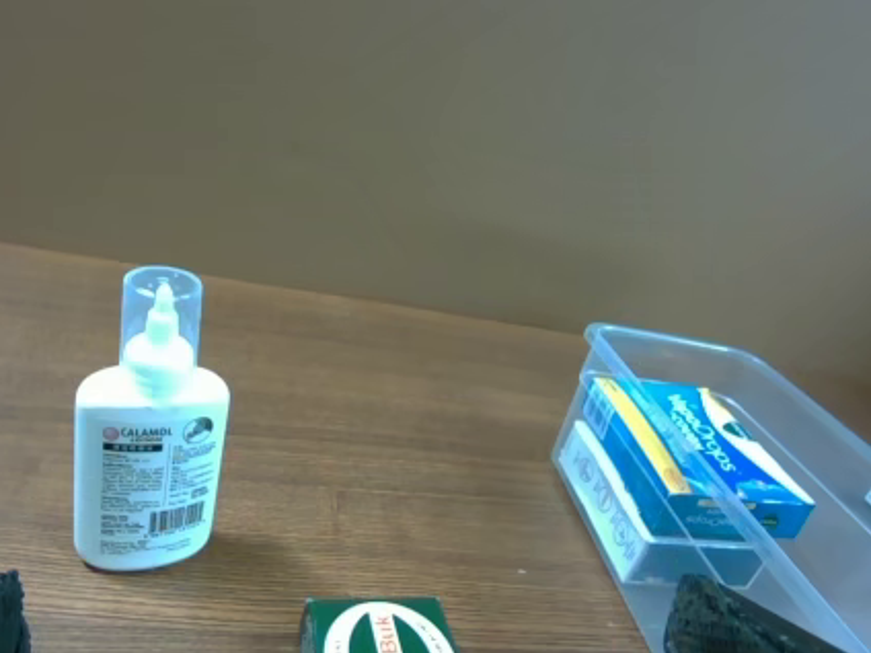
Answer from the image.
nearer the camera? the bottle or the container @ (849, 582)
bottle
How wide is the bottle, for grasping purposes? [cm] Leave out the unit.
6.0
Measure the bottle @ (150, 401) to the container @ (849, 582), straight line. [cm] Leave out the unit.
38.3
